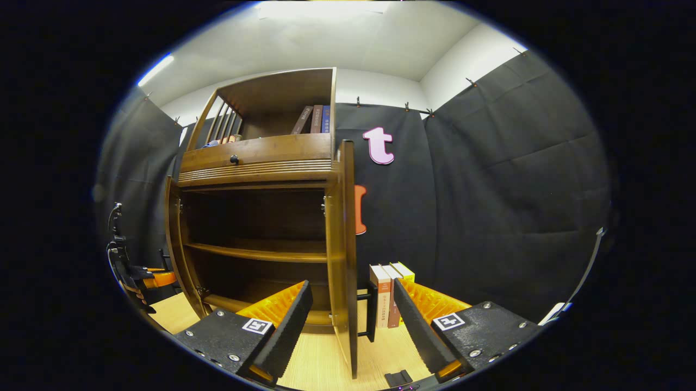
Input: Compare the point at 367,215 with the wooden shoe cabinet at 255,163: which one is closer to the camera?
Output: wooden shoe cabinet at 255,163
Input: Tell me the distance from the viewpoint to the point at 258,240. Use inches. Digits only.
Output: 26.7
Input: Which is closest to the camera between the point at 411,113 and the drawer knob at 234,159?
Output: drawer knob at 234,159
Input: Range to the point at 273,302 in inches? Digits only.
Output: 3.8
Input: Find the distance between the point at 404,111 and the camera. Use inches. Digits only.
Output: 46.8
